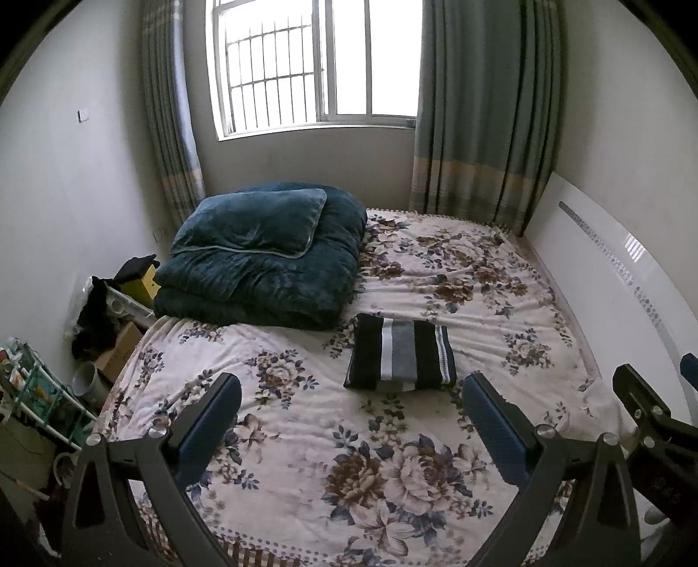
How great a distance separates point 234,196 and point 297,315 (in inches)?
27.38

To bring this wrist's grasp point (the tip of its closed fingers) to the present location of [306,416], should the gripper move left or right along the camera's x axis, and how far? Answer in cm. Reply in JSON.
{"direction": "left", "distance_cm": 10.6}

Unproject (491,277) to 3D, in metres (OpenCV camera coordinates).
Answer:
(0.625, -0.078, 1.016)

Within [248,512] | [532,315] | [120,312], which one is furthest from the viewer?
[120,312]

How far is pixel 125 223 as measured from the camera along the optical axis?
140.5cm

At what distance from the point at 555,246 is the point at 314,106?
1695 millimetres

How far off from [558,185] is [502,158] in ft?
1.196

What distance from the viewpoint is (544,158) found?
3.556ft

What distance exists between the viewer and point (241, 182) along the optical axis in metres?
1.717

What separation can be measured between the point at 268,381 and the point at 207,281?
45.4 centimetres

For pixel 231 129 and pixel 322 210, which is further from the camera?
pixel 231 129

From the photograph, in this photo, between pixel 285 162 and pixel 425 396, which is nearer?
pixel 425 396

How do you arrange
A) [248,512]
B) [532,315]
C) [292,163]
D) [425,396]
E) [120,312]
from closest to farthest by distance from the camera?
[248,512] → [425,396] → [532,315] → [120,312] → [292,163]

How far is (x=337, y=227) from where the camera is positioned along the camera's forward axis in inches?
40.83

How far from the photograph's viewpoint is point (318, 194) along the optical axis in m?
1.085

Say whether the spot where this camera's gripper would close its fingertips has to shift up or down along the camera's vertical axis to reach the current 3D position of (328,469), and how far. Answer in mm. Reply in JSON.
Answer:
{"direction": "down", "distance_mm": 385}

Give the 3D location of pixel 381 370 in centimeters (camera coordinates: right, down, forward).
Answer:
(9.3, 19.1, 66.1)

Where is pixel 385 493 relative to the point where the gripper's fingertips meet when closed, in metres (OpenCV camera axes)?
(0.094, 0.428, 0.361)

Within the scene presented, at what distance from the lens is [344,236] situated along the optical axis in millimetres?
1026

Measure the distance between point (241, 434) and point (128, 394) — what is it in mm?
509

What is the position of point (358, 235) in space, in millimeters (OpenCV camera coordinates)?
(55, -255, 1102)

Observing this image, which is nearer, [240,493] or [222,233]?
[240,493]

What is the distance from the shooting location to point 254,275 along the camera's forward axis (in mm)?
898

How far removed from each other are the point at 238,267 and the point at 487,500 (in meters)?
1.072

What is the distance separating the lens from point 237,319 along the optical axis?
89.9 centimetres

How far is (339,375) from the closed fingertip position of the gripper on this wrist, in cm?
65.1

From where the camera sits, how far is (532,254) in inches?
48.31
